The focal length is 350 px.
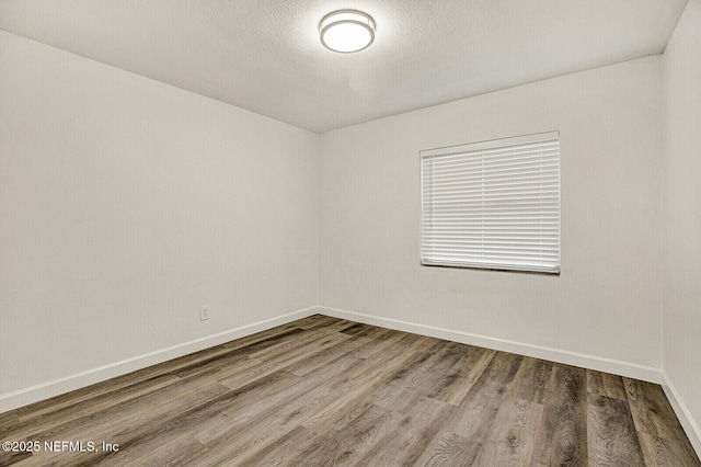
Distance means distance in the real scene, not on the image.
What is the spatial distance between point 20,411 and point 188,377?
3.27 ft

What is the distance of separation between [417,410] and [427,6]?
249 cm

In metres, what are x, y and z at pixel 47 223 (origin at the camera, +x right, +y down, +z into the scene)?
(-2.12, -0.07, 2.43)

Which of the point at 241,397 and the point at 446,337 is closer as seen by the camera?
the point at 241,397

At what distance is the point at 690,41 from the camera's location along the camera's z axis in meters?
1.97

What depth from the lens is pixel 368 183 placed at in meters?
4.25

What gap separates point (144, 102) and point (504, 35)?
2.86 meters

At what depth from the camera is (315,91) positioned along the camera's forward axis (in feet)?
10.7

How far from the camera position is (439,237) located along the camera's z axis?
148 inches

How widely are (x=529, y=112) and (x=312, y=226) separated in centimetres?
281

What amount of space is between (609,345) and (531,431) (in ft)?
4.32

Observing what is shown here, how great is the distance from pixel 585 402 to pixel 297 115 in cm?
370

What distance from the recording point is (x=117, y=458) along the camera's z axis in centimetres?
178

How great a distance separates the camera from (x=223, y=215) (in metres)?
3.58

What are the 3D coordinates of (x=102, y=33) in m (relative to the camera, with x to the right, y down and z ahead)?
(-1.65, -1.33, 2.30)

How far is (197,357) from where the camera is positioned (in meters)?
3.17

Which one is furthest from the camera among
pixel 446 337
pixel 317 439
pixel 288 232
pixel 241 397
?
pixel 288 232

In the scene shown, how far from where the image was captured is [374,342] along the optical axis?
3576 mm

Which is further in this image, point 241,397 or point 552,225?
point 552,225

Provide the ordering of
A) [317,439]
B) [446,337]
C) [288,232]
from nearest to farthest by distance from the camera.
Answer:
[317,439], [446,337], [288,232]

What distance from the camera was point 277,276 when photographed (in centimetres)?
416

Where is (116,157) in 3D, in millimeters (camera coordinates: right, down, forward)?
(-1872, -609, 2768)
